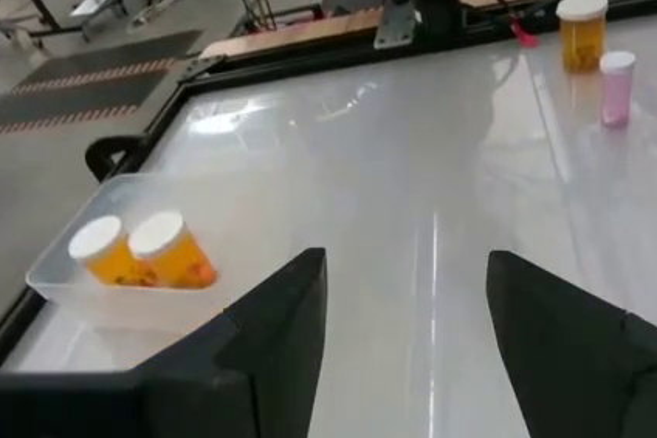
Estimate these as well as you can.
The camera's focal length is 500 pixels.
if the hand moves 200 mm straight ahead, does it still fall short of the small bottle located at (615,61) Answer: Yes
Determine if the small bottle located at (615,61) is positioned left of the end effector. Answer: No
